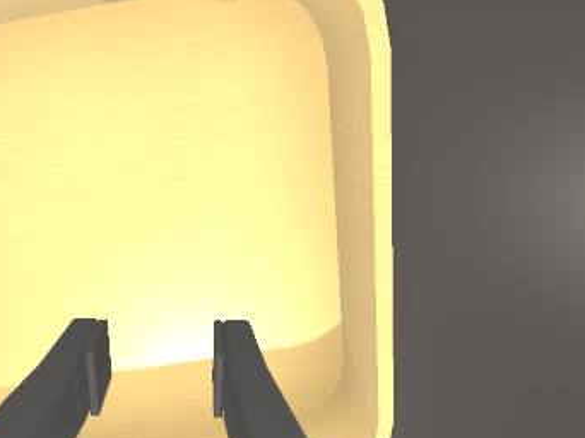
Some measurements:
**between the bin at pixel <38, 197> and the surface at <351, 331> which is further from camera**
surface at <351, 331>

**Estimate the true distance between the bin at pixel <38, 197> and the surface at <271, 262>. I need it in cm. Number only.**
12.0

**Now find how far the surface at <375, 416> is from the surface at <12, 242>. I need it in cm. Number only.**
19.4

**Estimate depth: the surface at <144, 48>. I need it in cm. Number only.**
19.1

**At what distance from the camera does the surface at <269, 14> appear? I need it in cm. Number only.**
19.9

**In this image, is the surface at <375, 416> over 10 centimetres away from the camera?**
yes

